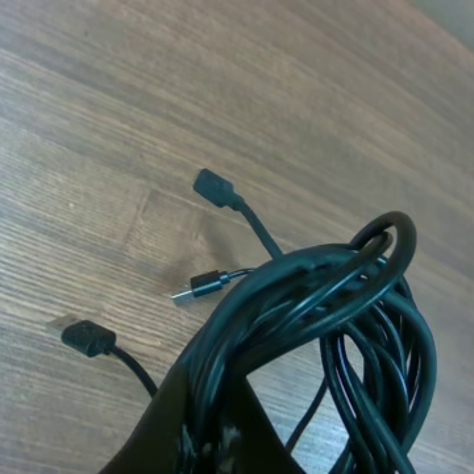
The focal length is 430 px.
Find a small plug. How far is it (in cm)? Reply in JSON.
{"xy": [83, 335], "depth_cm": 22.8}
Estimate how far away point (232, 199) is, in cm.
28.1
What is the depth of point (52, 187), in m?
0.237
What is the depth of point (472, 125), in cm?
39.8
